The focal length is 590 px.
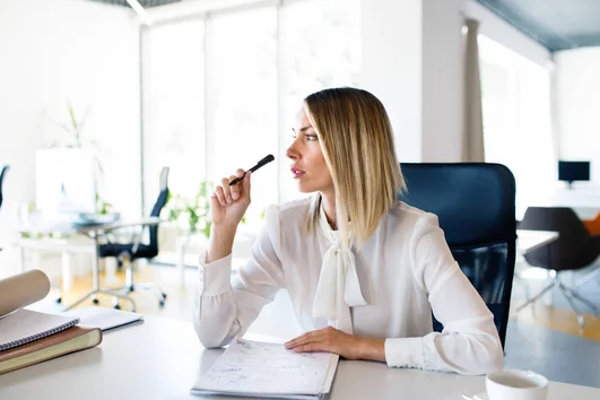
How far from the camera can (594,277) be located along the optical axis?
245 inches

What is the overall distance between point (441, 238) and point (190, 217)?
5.43m

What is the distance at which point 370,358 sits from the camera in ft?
3.64

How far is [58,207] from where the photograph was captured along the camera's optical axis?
4.22 meters

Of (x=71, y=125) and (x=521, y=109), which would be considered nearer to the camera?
(x=71, y=125)

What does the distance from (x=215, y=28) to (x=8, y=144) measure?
8.39 feet

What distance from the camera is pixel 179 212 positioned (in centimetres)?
672

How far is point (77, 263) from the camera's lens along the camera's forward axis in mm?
6368

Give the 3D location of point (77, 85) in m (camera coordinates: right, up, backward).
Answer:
(-2.41, 1.24, -6.45)

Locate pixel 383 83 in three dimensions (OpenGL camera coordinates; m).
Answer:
(0.73, 1.01, -5.13)

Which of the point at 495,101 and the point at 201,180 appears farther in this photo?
the point at 495,101

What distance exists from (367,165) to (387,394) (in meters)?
0.58

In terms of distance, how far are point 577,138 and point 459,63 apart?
14.1 feet

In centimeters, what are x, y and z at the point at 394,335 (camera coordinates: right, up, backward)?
(21, -30, -131)

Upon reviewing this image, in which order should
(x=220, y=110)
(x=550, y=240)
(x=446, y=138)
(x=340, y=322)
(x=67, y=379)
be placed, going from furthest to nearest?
(x=220, y=110) > (x=446, y=138) > (x=550, y=240) > (x=340, y=322) > (x=67, y=379)

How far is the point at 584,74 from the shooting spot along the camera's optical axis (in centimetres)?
905

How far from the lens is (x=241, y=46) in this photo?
6.68 m

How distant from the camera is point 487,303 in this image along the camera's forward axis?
1617 millimetres

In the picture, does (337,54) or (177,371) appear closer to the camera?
(177,371)

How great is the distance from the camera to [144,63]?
731 cm

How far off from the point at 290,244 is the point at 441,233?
36 cm

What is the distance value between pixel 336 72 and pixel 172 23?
2.31 meters

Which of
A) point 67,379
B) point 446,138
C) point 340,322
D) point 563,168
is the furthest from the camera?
point 563,168
